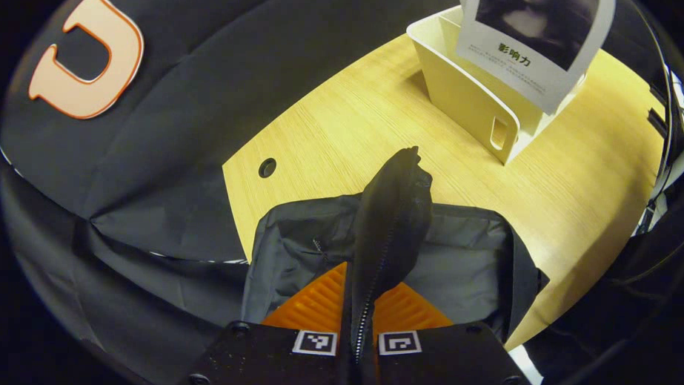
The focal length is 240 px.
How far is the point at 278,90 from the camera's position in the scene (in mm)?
537

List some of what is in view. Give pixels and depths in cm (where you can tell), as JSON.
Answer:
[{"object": "dark grey schoolbag", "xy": [463, 258]}, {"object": "wooden table", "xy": [352, 124], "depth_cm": 50.1}, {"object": "cream bookshelf", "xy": [463, 87], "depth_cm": 27.6}]

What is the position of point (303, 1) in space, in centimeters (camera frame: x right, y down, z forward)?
(-8.5, -43.7, 32.6)

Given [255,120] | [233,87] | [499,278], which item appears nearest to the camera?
[499,278]

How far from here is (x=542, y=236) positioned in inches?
10.40

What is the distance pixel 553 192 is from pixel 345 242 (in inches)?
14.25

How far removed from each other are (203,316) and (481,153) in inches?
33.82

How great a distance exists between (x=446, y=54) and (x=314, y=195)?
41.7cm

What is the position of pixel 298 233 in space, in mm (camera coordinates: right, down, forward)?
(-73, 78, 388)

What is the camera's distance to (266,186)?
0.55 m

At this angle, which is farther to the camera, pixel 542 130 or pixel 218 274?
pixel 218 274

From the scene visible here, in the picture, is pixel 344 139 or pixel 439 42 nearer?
pixel 439 42

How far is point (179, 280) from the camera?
604 mm

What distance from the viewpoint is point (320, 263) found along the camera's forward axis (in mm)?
356

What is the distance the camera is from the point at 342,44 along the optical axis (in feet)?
1.59

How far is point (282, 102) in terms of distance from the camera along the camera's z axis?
58.5 cm

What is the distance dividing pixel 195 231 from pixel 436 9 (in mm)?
1173

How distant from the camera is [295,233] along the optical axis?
39.0 cm
